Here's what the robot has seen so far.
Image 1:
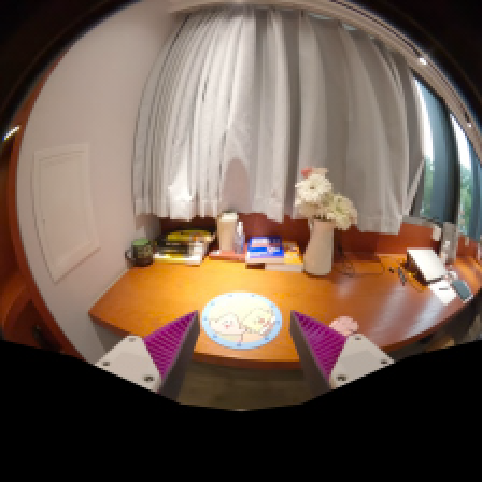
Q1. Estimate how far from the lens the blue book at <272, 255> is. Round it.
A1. roughly 28 inches

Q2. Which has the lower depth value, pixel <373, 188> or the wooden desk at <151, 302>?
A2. the wooden desk at <151, 302>

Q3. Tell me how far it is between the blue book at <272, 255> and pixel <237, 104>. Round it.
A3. roughly 23 inches

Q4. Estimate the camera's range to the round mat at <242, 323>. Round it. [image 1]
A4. roughly 18 inches

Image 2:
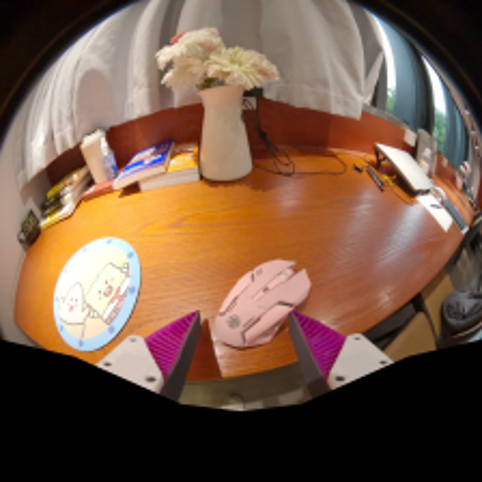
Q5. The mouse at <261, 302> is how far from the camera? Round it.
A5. roughly 7 inches

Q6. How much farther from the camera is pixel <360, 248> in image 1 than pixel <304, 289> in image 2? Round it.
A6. 25 inches

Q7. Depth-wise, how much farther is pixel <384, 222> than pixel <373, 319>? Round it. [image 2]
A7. roughly 5 inches

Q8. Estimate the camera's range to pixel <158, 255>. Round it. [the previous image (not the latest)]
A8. roughly 30 inches

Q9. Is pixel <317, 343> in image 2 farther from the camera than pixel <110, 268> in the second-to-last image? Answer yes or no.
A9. no

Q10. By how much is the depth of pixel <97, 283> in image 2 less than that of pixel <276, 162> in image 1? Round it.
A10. 16 inches

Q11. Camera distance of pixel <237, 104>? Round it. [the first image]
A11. roughly 22 inches

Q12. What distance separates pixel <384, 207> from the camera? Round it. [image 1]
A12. roughly 25 inches

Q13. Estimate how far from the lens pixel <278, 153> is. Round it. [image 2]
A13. roughly 21 inches

